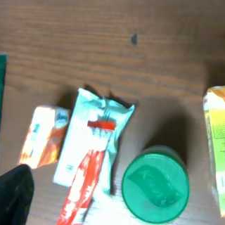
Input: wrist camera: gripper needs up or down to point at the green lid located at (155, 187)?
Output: Down.
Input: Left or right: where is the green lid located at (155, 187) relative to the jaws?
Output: Right.
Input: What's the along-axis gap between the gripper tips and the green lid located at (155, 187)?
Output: 0.087 m.
